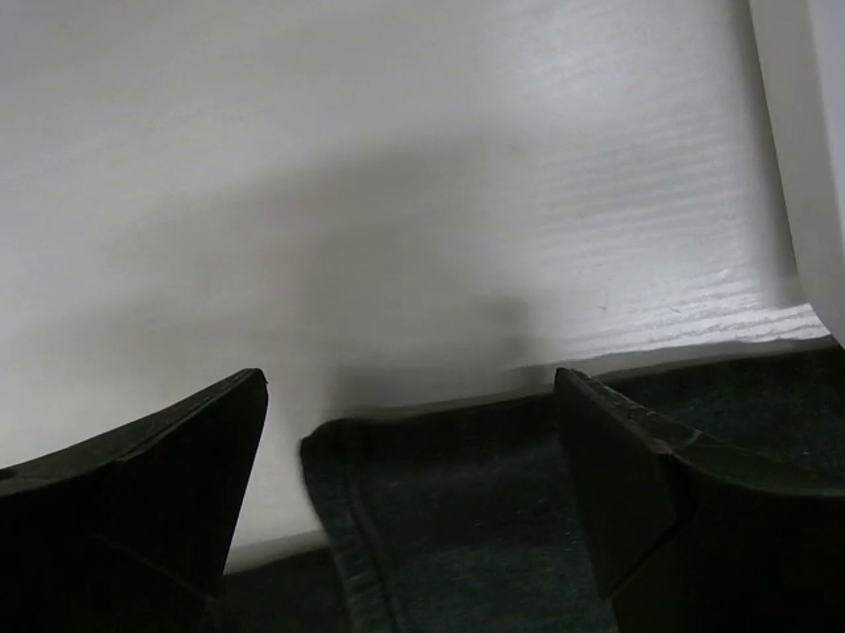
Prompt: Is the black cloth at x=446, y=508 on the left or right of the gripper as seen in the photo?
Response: right

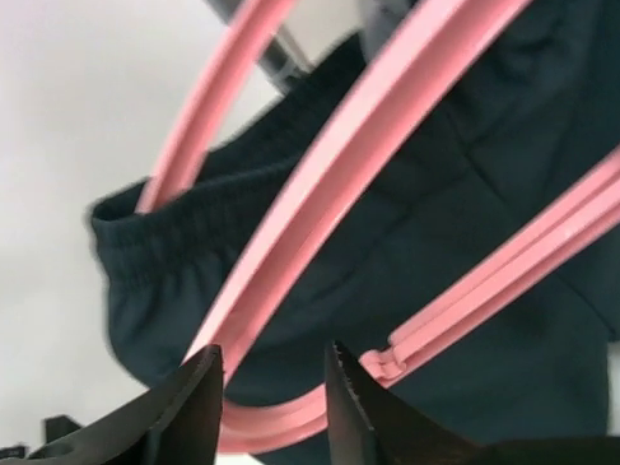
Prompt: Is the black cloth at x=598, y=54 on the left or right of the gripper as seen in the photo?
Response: right

